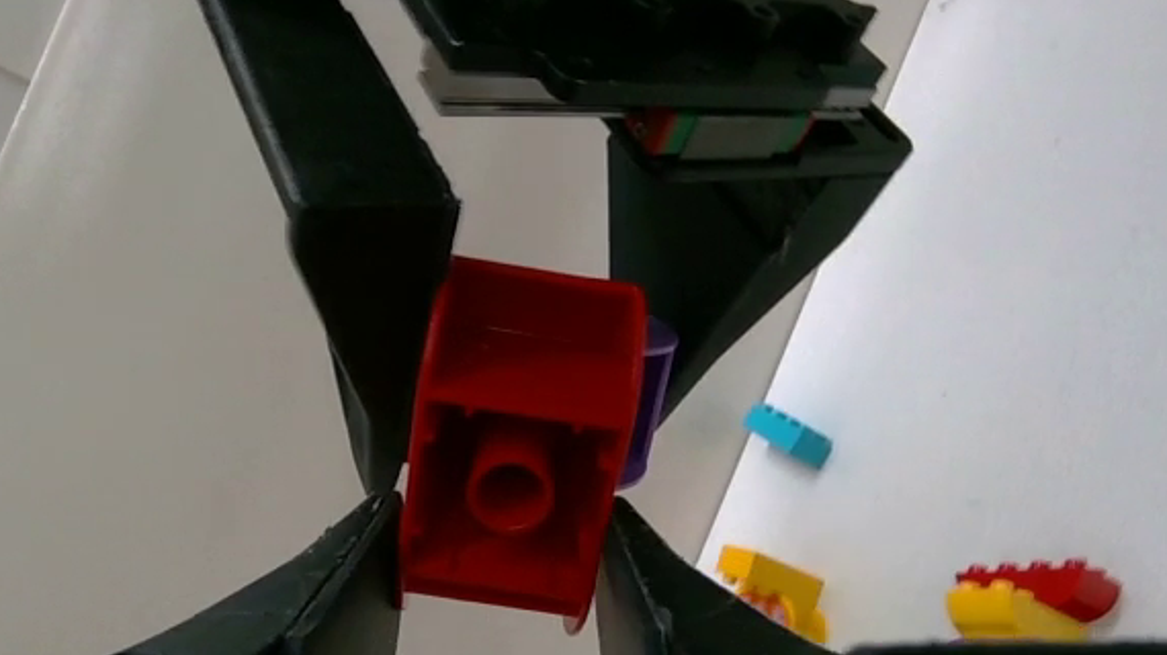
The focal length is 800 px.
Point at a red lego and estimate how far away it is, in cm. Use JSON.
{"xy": [529, 383], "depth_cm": 11.6}
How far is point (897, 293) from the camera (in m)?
0.57
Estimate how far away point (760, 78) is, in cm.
11.7
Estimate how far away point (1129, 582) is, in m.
0.37
